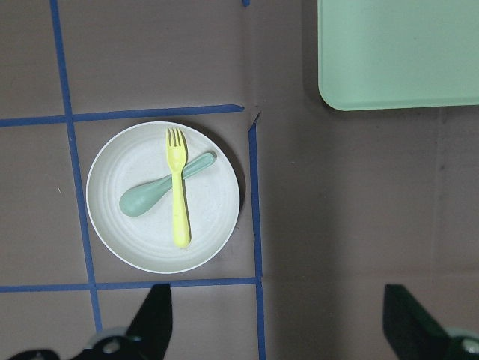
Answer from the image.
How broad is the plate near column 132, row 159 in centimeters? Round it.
20 cm
